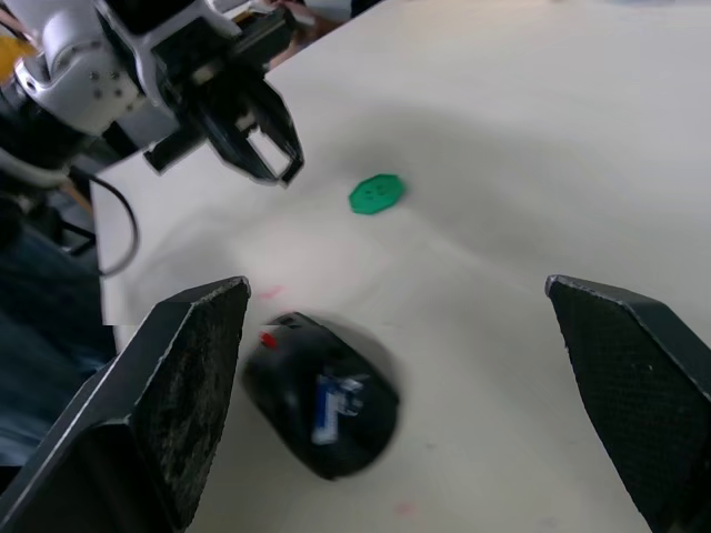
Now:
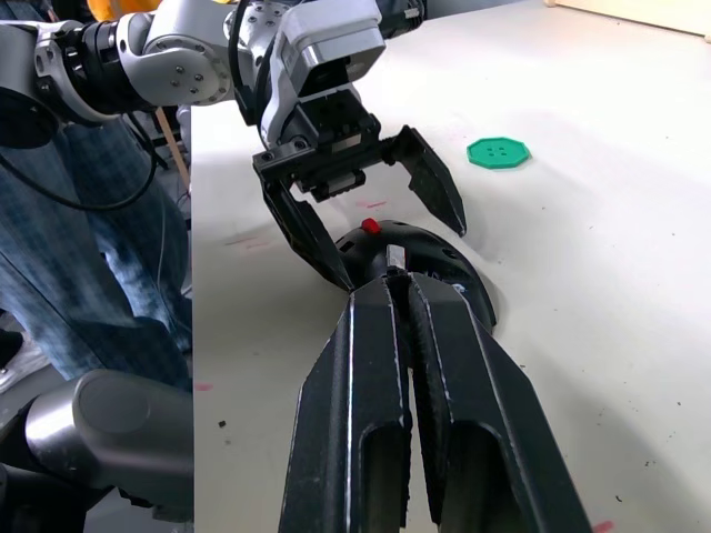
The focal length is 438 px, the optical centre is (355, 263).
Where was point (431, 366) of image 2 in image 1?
on the gripper
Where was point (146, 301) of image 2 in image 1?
hidden
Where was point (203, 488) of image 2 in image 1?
out of view
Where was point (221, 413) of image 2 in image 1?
out of view
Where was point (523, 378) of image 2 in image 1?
on the gripper
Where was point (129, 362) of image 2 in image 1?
hidden
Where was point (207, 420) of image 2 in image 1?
out of view
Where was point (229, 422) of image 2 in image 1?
out of view
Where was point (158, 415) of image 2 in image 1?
out of view
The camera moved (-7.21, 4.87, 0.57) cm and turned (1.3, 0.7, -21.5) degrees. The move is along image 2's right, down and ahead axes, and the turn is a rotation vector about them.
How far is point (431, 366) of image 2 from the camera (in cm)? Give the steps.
In image 1: it moves with the camera, so can't triangulate
Depth by eye ≈ 6.7 cm
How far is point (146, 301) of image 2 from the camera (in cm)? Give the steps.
In image 1: hidden, so can't triangulate
Depth by eye ≈ 94.3 cm
